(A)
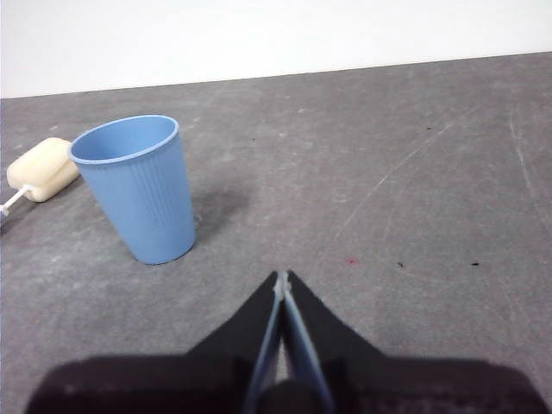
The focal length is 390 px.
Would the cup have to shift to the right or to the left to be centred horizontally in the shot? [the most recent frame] right
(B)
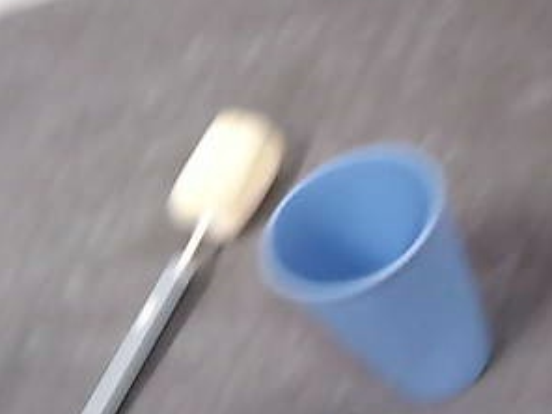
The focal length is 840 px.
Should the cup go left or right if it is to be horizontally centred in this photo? left
